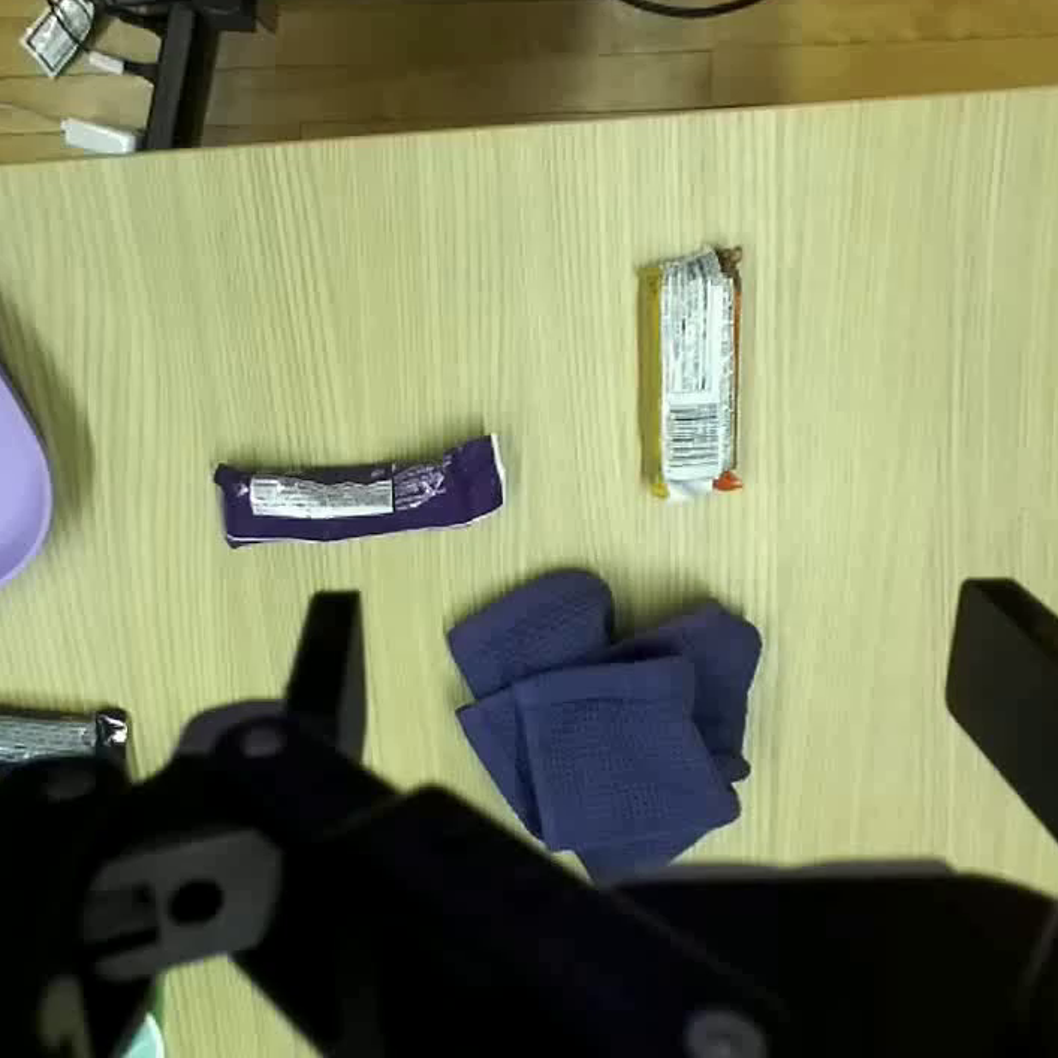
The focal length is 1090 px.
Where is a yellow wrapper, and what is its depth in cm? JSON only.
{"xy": [690, 353], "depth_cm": 52.4}
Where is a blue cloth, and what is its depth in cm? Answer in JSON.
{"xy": [633, 738], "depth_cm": 53.5}
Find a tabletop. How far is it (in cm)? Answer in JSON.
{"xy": [983, 353], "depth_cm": 55.3}
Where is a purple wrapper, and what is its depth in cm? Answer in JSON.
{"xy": [362, 497], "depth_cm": 53.7}
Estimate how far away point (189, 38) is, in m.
1.099
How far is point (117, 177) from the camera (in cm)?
51.5
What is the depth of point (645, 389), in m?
0.551
